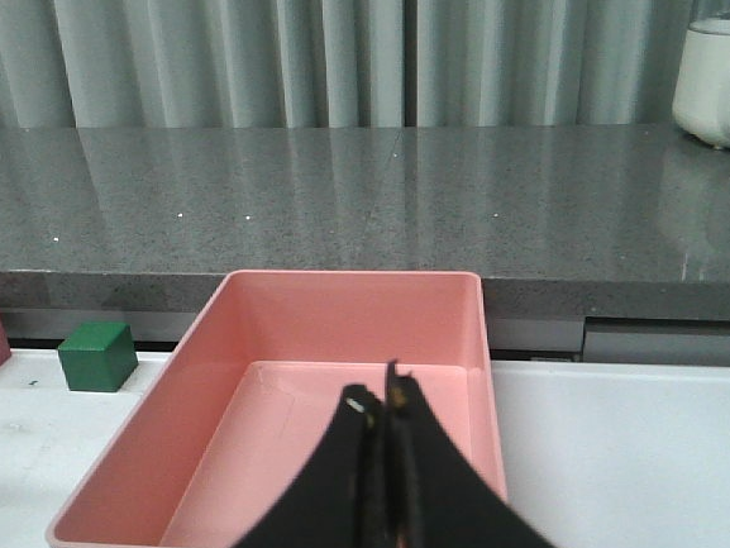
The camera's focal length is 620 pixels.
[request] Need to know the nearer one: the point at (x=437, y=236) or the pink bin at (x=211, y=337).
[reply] the pink bin at (x=211, y=337)
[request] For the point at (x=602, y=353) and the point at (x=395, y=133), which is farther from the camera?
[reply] the point at (x=395, y=133)
